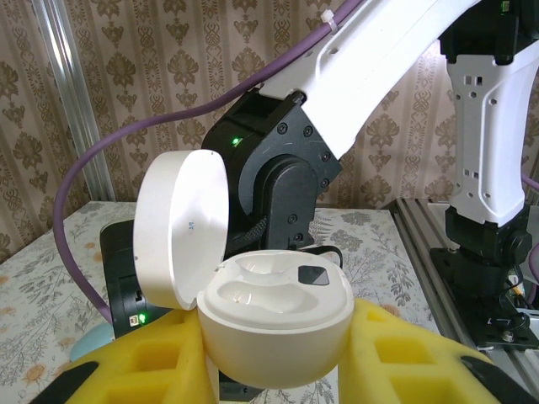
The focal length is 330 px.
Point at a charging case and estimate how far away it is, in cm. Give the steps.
Location: (275, 309)
Opposite edges: (140, 188), (332, 368)
Size in pixels = sqrt((332 - 140)^2 + (368 - 188)^2) = 263 px
Actual size ≈ 5.7 cm
Distance from the camera = focal length * actual size / size in pixels = 330 * 5.7 / 263 = 7.2 cm
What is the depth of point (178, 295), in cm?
7.0
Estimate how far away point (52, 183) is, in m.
0.70
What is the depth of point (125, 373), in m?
0.06
